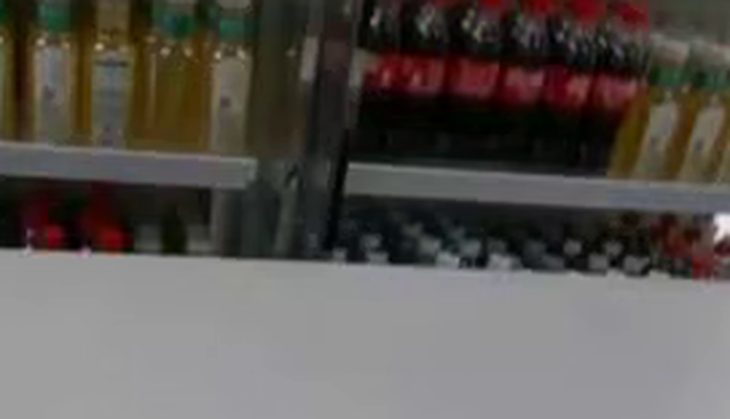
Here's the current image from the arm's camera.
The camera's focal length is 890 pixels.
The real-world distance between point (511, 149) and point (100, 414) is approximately 97.1 centimetres.
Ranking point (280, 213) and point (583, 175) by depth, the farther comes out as point (583, 175).
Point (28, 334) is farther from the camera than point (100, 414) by 5.8 centimetres.
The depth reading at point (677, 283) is 71.3 centimetres.
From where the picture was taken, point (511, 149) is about 128.4 centimetres away.
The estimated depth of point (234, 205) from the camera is 128.5 centimetres.
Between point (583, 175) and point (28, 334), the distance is 100.6 centimetres.
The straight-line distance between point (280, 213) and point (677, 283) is 48.9 centimetres.
